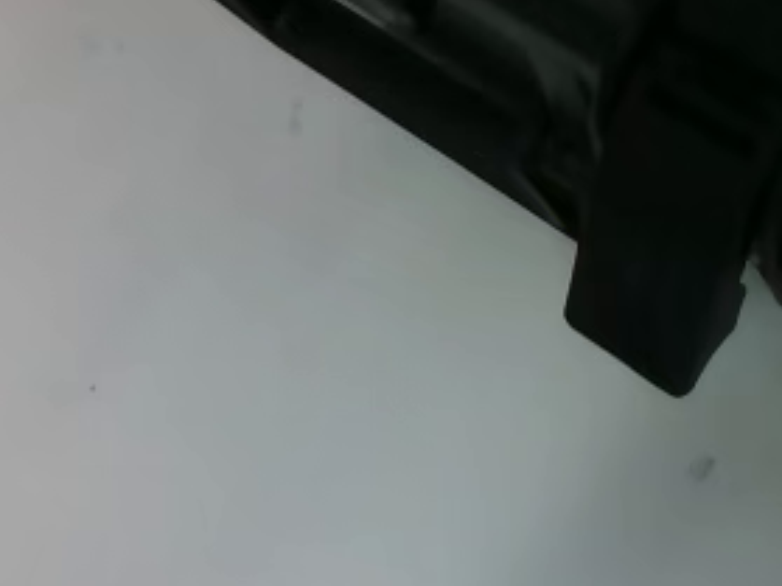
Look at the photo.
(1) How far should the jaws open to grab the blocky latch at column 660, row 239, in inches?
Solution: The blocky latch at column 660, row 239: about 0.9in.
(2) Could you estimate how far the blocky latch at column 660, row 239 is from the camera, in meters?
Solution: Looks like 0.242m.
